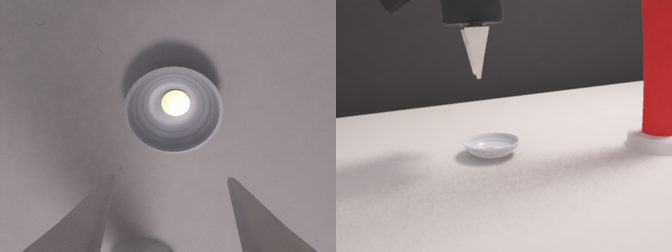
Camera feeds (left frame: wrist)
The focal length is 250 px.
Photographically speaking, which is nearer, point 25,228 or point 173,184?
point 173,184

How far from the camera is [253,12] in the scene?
189mm

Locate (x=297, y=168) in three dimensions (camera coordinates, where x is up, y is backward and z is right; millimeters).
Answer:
(-45, -268, 138)

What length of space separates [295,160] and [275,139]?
3.6cm

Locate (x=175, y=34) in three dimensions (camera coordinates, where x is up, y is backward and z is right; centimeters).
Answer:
(7.1, -19.8, 0.6)

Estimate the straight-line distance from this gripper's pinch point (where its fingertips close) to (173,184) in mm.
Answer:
163

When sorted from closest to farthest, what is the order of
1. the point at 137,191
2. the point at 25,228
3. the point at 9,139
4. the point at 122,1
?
the point at 122,1 → the point at 9,139 → the point at 137,191 → the point at 25,228

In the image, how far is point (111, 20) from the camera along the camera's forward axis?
0.193 meters

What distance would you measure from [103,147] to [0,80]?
10.7 centimetres

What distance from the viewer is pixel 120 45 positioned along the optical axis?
20.2 cm

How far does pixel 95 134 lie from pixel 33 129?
0.061 meters

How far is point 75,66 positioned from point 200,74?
10.5 cm

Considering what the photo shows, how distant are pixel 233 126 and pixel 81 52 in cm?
15.0

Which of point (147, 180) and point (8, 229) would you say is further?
point (8, 229)

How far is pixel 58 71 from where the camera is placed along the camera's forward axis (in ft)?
0.703

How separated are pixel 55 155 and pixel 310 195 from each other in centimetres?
28.6

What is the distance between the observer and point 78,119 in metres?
0.238

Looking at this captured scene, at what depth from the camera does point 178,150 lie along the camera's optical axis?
0.231 meters

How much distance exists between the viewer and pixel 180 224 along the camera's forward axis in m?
0.317

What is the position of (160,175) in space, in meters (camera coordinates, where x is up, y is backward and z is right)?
(-0.054, -0.275, -0.008)

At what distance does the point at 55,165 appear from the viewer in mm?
268

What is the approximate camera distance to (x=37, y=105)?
23.1cm

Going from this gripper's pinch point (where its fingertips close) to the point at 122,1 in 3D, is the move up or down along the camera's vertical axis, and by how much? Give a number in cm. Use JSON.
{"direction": "up", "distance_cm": 11.7}

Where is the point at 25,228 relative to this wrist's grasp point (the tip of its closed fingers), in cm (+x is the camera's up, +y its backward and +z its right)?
(-10.6, -20.0, -18.5)

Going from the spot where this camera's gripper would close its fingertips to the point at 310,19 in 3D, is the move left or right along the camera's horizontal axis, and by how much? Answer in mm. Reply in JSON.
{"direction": "right", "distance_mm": 106}

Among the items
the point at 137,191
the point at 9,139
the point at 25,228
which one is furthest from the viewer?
the point at 25,228

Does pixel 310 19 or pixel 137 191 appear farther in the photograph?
pixel 137 191
